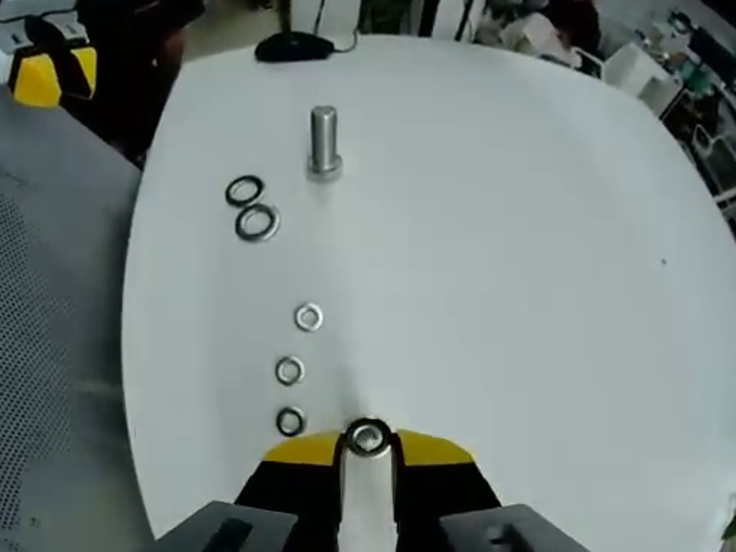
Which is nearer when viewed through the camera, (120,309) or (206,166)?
(120,309)

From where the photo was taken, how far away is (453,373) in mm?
206

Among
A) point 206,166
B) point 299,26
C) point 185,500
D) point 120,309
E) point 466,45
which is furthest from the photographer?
point 299,26

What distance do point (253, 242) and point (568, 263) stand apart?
0.929 feet

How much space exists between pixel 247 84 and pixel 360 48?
19.0 cm

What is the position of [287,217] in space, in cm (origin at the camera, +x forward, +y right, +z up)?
(24.6, -6.5, 4.8)

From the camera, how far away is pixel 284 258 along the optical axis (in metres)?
0.23

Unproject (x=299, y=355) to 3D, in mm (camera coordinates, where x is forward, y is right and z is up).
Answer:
(200, -45, -53)

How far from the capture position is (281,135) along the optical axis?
0.29m

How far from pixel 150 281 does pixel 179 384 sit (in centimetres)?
9.0

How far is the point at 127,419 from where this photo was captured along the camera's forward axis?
163 millimetres

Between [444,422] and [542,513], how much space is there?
4.86 inches

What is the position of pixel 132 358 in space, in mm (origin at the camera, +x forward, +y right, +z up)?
(183, -178, -60)

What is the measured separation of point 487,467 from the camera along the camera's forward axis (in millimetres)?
179

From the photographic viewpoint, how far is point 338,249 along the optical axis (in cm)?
23.7

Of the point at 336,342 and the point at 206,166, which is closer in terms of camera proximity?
the point at 336,342

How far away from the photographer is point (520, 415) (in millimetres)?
197

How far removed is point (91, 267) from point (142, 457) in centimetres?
16.5

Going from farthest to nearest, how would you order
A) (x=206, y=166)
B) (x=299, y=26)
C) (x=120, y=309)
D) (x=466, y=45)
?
(x=299, y=26) → (x=466, y=45) → (x=206, y=166) → (x=120, y=309)

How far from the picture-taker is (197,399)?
7.04 inches

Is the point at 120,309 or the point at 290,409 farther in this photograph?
the point at 120,309

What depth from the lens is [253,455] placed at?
0.17 meters

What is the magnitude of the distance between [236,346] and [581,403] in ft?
0.91
